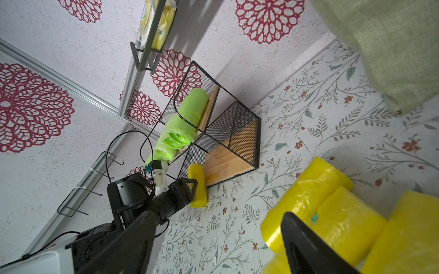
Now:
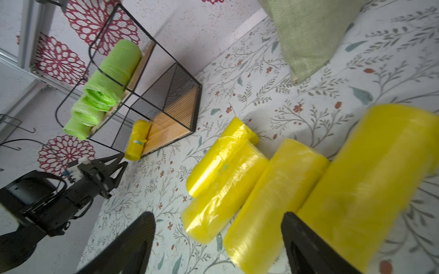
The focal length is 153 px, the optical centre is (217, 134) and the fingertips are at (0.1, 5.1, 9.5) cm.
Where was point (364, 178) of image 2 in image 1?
out of view
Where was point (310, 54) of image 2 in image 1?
[420, 79]
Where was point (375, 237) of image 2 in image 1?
out of view
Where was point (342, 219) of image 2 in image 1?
out of view
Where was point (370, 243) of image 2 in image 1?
out of view
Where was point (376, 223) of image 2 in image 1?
out of view
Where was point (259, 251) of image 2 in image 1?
out of view
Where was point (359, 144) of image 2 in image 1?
out of view
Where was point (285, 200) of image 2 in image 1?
out of view
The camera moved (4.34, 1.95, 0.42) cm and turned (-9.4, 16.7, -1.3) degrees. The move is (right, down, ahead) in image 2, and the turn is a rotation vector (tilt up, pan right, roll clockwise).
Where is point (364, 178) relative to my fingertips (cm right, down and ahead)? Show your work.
Same point in image 1: out of view, so can't triangulate
Depth ≈ 11.9 cm
Right of the camera ≈ 11.4 cm
Down from the camera ≈ 3.2 cm
Offset = (right, down, depth) − fingertips = (11.4, 3.2, 11.9) − (0.1, 5.1, 9.5) = (11.3, -1.9, 2.4) cm
Is that point where the fingertips would close? no
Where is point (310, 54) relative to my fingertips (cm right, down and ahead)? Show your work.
Same point in image 1: (420, 79)
Lens distortion: small
With the camera's turn undone = (420, 79) rotated by (9.4, -16.7, 1.3) degrees = (338, 71)
Disparity in x = 338 − 310 = 28 px
Pixels from centre = 338 − 217 = 121 px
Depth = (focal length × move right − pixels from centre × move ahead) ÷ disparity = (153 × 4.34 − 121 × 0.42) ÷ 28 = (664.02 − 50.82) ÷ 28 = 613.2 ÷ 28 = 21.9 cm
Right of the camera ≈ 13.2 cm
Down from the camera ≈ -10.6 cm
Offset = (right, down, depth) − fingertips = (13.2, -10.6, 21.9) − (0.1, 5.1, 9.5) = (13.1, -15.7, 12.4) cm
Is that point where the fingertips would close? no
